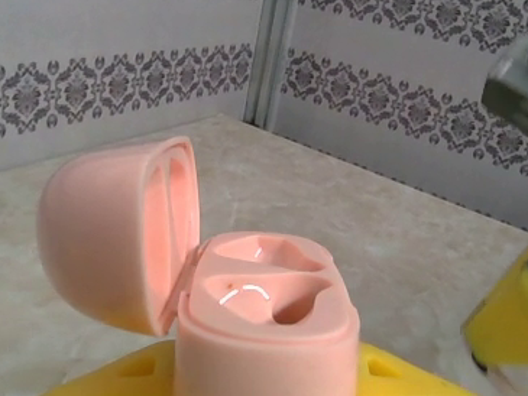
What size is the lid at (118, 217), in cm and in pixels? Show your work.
Real size ≈ 2.3 cm
Edges: (118, 148), (118, 327)
Apparent size = 327 - 148 = 179 px
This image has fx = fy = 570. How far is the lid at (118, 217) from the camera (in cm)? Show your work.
Distance from the camera = focal length * real size / apparent size = 570 * 2.3 / 179 = 7.3 cm
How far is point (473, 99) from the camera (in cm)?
71.4
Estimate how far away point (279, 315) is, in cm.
7.4
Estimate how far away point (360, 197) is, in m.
0.642
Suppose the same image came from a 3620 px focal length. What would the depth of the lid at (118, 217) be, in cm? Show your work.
Distance from the camera = focal length * real size / apparent size = 3620 * 2.3 / 179 = 46.5 cm
